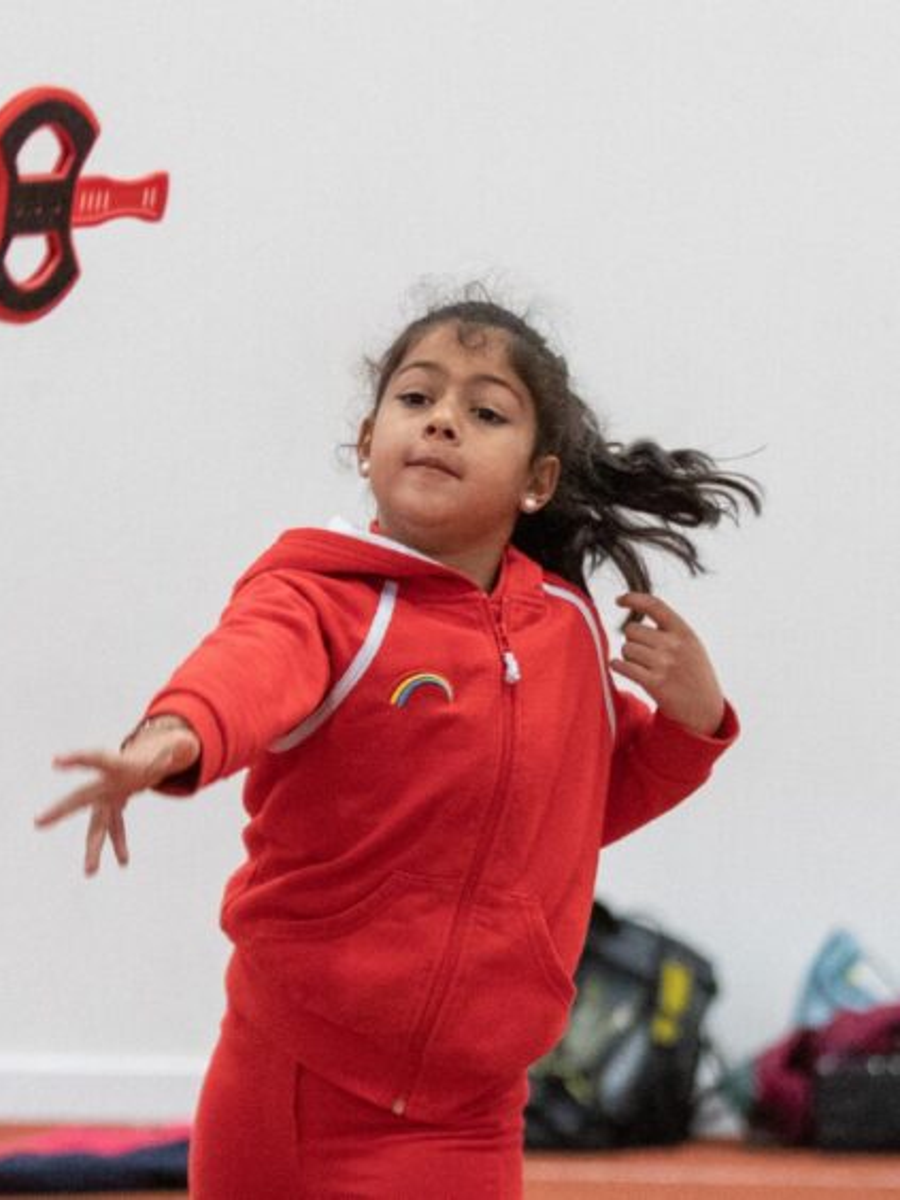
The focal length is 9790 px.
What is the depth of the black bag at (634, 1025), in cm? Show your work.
Edge pixels: (601, 900), (553, 1151)
Real size ≈ 26.0 cm
Size in pixels = √((601 - 553)² + (1151 - 900)²) = 256 px
Distance from the camera = focal length · real size / size in pixels = 9790 · 26.0 / 256 = 994.3 cm
